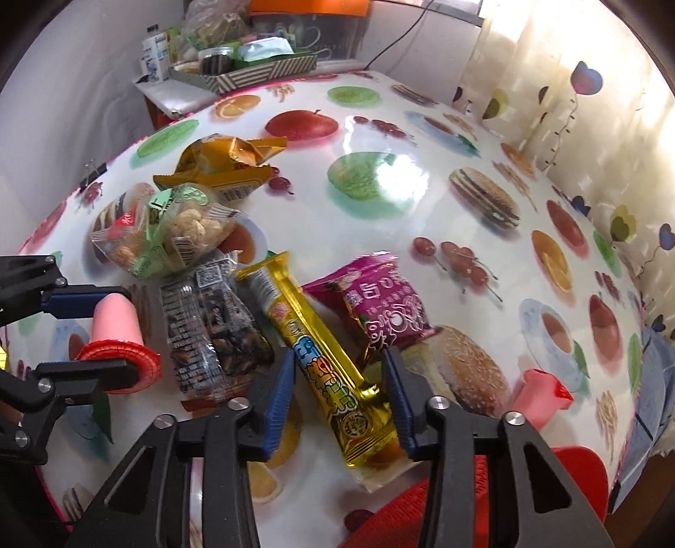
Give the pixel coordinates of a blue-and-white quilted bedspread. Can't see any blue-and-white quilted bedspread
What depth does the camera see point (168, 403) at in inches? Roughly 4.8 inches
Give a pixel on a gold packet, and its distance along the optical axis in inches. (320, 350), 4.5 inches
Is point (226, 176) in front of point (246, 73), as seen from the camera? Yes
